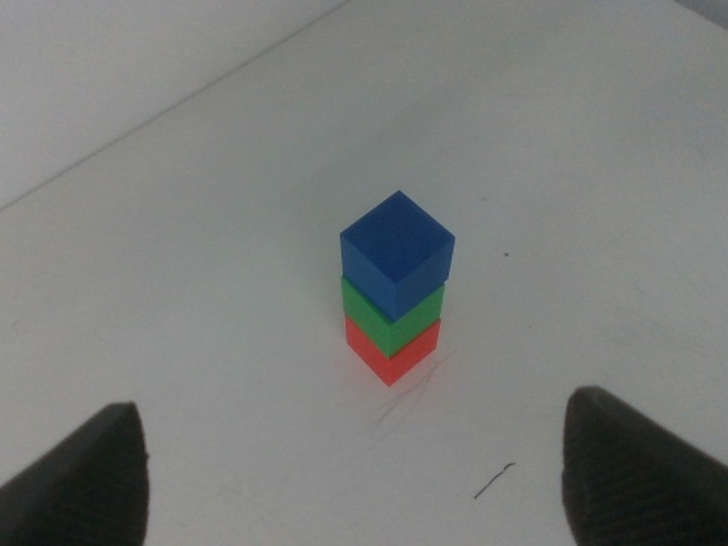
When the spot at <343, 179> and the spot at <519, 407> are compared by distance to the camera, the closer is the spot at <519, 407>.
Out of the spot at <486, 120> and the spot at <255, 395>, closest to the camera is the spot at <255, 395>.
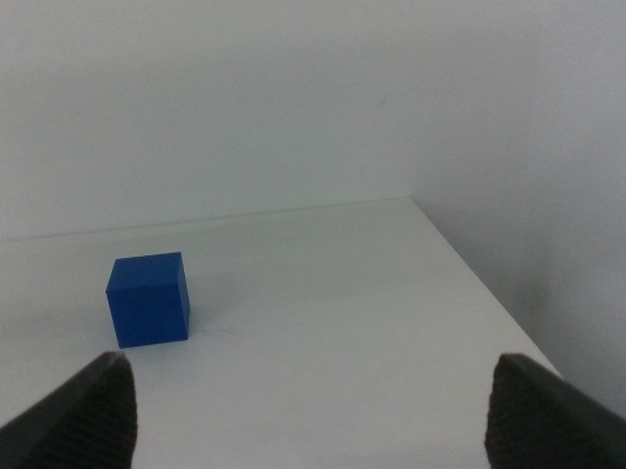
When the spot at <180, 364> and the spot at <579, 289> are compared by distance to the camera, the closer is the spot at <180, 364>.
Out of the spot at <244, 437> and the spot at <381, 266>, closest to the camera is the spot at <244, 437>.
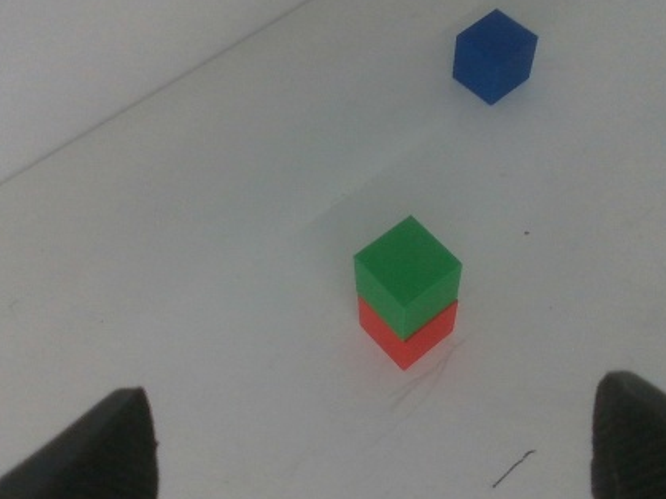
When the spot at <99, 132> and the spot at <150, 296> are compared by distance to the camera, the closer is the spot at <150, 296>.
